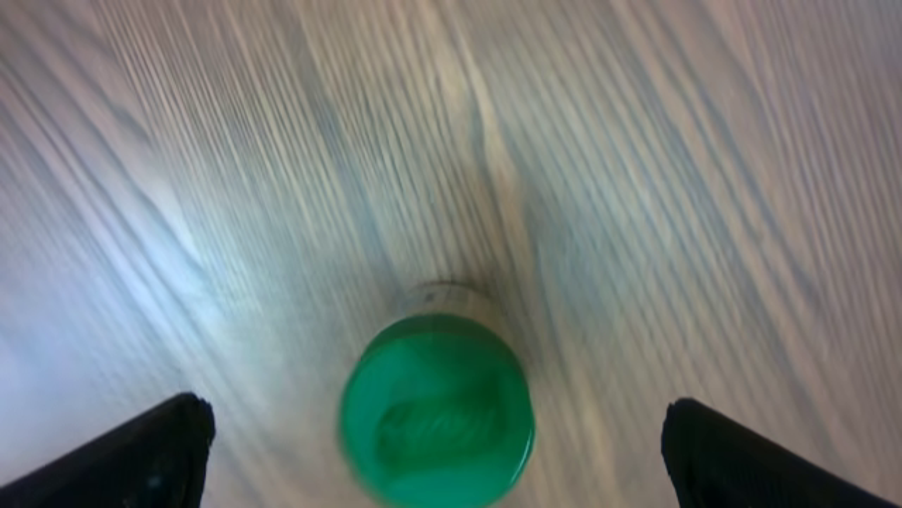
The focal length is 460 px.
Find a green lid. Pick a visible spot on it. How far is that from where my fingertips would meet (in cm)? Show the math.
Where the fingertips would meet: pixel (445, 420), depth ≈ 9.5 cm
Green lid: pixel (437, 424), depth ≈ 14.3 cm
Forward = object depth - fingertip depth = 14.3 - 9.5 = 4.8 cm
Right of the fingertips ≈ -0.3 cm
Down from the fingertips ≈ 1.9 cm
Distance = √(forward² + right² + down²) = √(4.8² + (-0.3)² + 1.9²) = 5.2 cm
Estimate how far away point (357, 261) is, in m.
0.231
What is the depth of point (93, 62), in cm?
22.6
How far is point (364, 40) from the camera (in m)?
0.219
